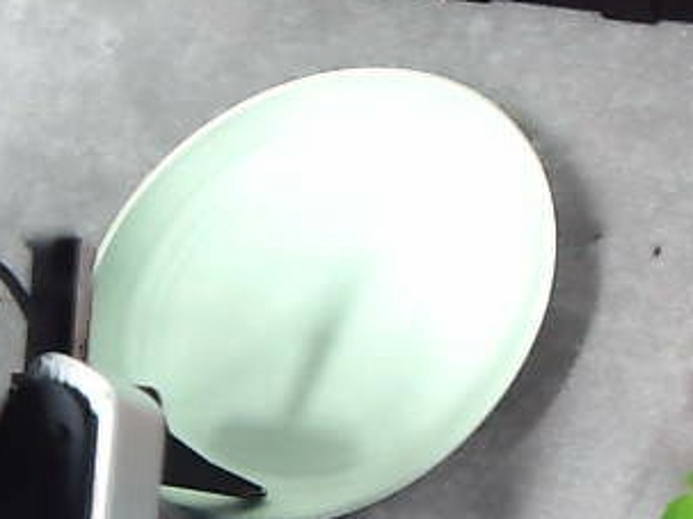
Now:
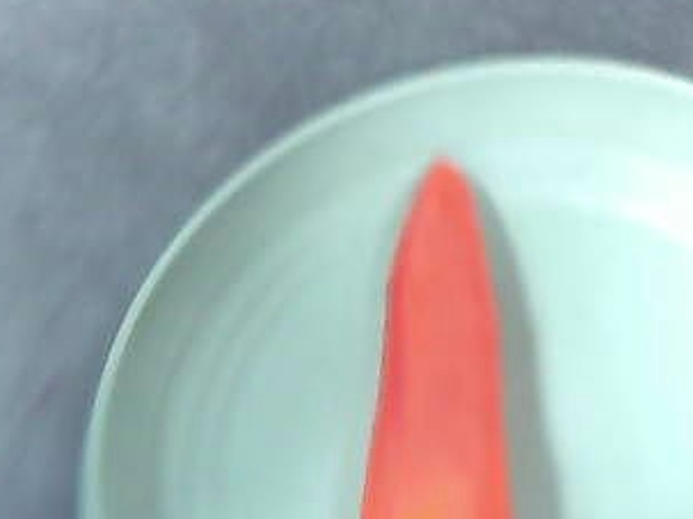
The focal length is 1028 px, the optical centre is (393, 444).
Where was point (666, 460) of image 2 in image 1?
[410, 295]
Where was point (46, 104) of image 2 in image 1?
[42, 173]
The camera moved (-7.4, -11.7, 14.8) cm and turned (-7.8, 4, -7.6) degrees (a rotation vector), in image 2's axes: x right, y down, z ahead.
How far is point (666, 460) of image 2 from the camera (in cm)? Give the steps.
Same point in image 1: (410, 295)
Lens distortion: small
With the camera's turn undone = (410, 295) rotated by (7.8, -4, 7.6) degrees = (367, 147)
Disparity in y = 147 - 460 = -313 px
Pixels from centre = 147 - 444 = -297 px
Depth = (focal length * move down - pixels from centre * move ahead) / disparity = (1028 * (-11.7) - (-297) * 14.8) / (-313) = (-12027.6 - (-4395.6)) / (-313) = -7632 / (-313) = 24.4 cm
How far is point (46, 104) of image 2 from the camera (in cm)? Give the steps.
Same point in image 1: (42, 173)
Lens distortion: small
With the camera's turn undone = (42, 173) rotated by (7.8, -4, 7.6) degrees = (-8, -46)
Disparity in y = -46 - 104 = -150 px
Pixels from centre = -46 - 444 = -490 px
Depth = (focal length * move down - pixels from centre * move ahead) / disparity = (1028 * (-11.7) - (-490) * 14.8) / (-150) = (-12027.6 - (-7252)) / (-150) = -4775.6 / (-150) = 31.8 cm
